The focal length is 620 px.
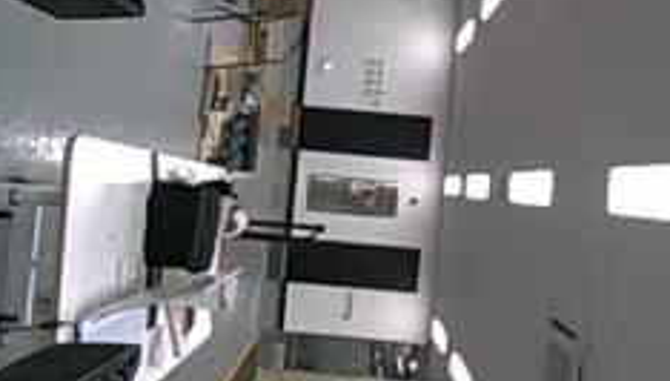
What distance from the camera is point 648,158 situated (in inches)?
127.22

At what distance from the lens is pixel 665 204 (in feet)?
9.735

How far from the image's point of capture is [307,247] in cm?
989.2

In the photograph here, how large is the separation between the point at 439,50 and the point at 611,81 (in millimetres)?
6009

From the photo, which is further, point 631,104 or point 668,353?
point 631,104

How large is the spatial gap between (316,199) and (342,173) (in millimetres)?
576

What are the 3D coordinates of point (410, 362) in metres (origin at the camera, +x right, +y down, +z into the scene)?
(1.221, 2.751, 9.905)

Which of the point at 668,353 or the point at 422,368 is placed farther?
the point at 422,368

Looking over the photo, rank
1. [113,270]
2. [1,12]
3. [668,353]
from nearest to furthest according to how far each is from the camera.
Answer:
[113,270] → [1,12] → [668,353]

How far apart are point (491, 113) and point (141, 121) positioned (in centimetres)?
493.6

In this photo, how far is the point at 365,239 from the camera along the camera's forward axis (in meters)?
9.852

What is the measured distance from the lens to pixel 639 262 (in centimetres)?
321.7

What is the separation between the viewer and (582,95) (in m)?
4.309

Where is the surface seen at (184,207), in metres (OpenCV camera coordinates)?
(-0.350, 0.040, 1.472)

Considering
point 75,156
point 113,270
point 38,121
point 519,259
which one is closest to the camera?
point 75,156

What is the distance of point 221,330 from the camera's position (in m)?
6.529

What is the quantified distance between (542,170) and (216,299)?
4.091m

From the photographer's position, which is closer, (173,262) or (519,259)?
(173,262)

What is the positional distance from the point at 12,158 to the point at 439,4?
838.3 centimetres

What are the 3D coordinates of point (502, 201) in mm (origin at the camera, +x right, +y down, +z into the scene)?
(1731, 118, 6326)

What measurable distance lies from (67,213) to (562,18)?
473.7 centimetres

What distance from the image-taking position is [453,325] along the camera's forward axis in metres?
8.370

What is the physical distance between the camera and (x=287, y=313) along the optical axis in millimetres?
9912
